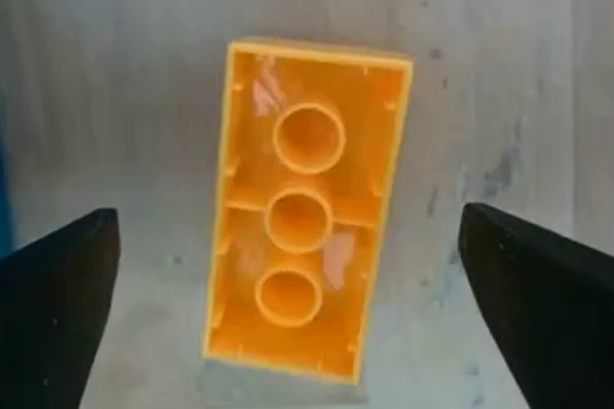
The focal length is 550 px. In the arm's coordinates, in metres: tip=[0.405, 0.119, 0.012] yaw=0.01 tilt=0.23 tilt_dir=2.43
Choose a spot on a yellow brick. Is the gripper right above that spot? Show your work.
Yellow brick: pixel (303, 233)
Spot straight below the gripper: (287, 223)
Offset right in the image: about 0.004 m
Offset up in the image: about 0.002 m
Image right, in the arm's axes = (cos(yaw), sin(yaw)) = (cos(0.01), sin(0.01)) = (1.000, 0.010)
Image up, in the arm's axes = (-sin(yaw), cos(yaw)) = (-0.010, 1.000)
Move = offset right * image right + offset up * image up = 0.004 * (1.000, 0.010) + 0.002 * (-0.010, 1.000) = (0.004, 0.002) m
Target = tip + move = (0.405, 0.119) + (0.004, 0.002) = (0.409, 0.121) m
Length of the move = sqrt(0.004^2 + 0.002^2) = 0.004 m
Lined up (within 0.02 m)? 0.004 < 0.02, so yes
